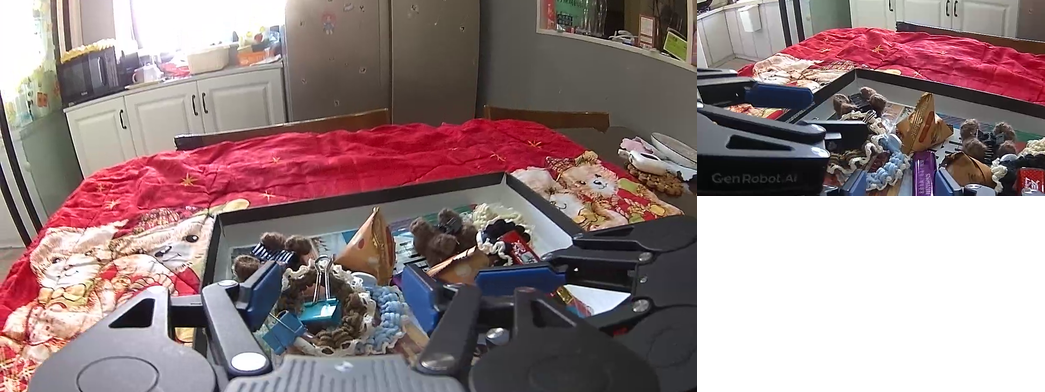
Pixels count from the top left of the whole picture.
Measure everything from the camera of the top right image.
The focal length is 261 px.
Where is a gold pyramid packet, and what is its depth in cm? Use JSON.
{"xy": [924, 126], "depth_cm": 23.0}
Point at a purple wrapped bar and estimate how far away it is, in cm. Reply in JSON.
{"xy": [924, 189], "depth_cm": 19.7}
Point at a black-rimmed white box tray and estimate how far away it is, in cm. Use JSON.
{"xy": [973, 96], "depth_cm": 28.6}
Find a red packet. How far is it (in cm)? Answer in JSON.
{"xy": [1030, 180], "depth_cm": 17.2}
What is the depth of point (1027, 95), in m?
0.346
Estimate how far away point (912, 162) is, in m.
0.228
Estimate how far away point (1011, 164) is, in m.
0.184
